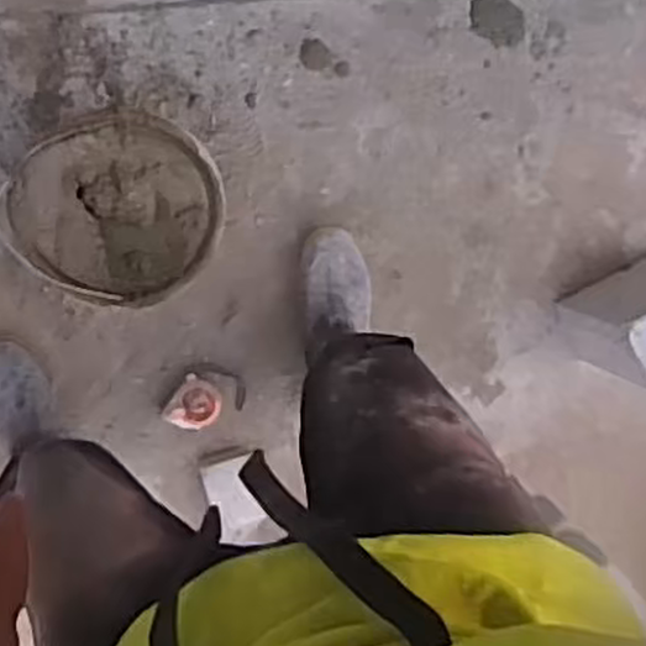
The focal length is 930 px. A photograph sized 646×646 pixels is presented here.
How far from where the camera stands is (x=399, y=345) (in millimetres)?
891

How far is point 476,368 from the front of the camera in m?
1.437

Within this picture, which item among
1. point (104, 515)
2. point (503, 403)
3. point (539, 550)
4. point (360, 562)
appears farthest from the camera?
point (503, 403)

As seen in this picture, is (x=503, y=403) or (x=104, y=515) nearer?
(x=104, y=515)

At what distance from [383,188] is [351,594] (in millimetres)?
908

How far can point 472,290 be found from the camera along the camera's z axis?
1.413m

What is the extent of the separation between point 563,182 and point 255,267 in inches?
18.59

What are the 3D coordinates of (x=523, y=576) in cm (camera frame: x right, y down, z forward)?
(11.6, 14.9, 59.0)

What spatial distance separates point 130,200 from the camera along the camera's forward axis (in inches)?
44.11

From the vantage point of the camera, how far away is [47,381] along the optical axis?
1256 millimetres

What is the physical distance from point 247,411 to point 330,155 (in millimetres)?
389

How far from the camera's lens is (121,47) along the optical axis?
122.1cm

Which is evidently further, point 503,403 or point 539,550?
point 503,403

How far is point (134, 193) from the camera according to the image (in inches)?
44.10

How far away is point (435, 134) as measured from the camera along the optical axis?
1.358 meters

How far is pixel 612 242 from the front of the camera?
4.782 feet

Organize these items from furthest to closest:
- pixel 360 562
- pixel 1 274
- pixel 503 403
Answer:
pixel 503 403, pixel 1 274, pixel 360 562

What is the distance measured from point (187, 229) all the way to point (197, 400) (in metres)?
0.283

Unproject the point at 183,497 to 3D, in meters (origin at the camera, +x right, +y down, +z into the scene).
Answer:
(-0.208, 0.254, 1.373)

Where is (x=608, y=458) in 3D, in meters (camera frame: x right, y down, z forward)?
(0.422, 0.201, 1.499)

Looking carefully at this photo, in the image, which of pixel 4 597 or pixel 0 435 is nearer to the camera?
pixel 4 597

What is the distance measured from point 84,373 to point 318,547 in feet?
2.714

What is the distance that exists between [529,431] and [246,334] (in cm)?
45.7
